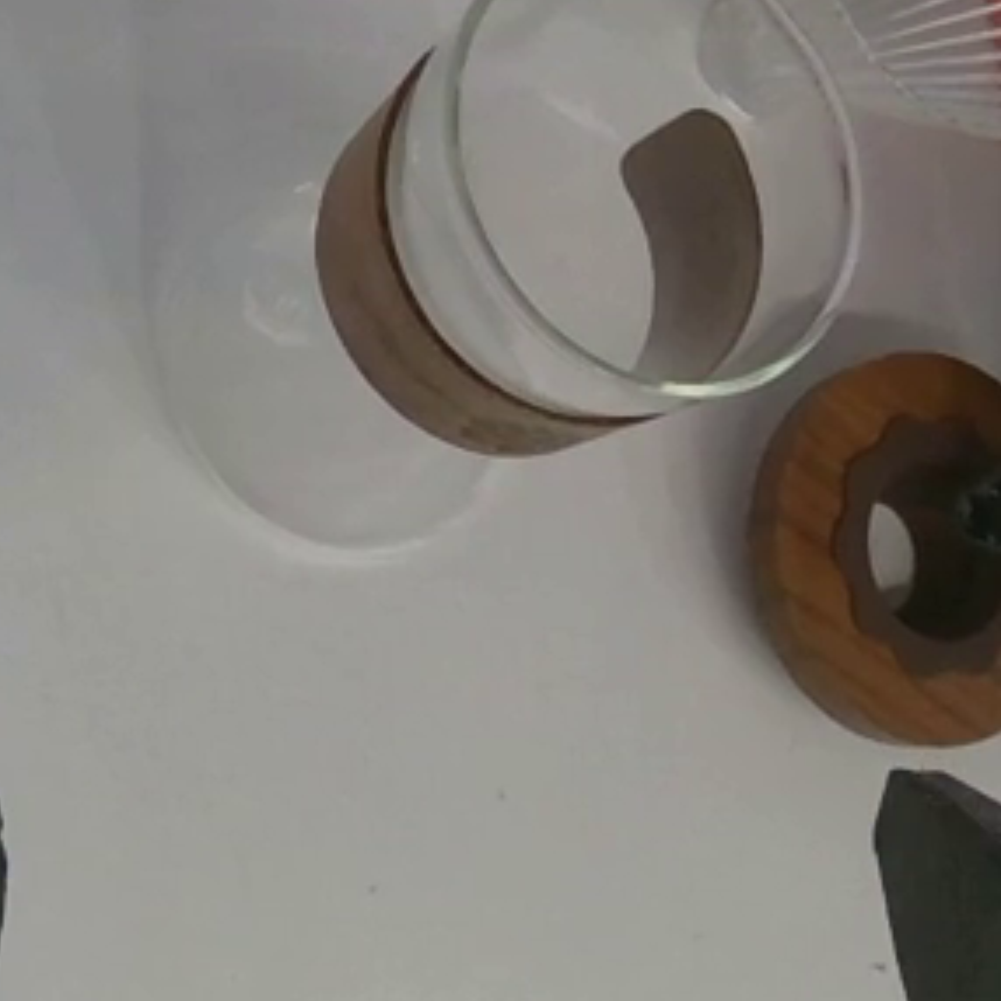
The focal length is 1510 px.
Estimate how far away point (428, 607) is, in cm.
34.6
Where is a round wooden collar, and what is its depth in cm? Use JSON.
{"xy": [925, 663], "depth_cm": 37.2}
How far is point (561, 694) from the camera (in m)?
0.359
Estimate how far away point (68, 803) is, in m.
0.309
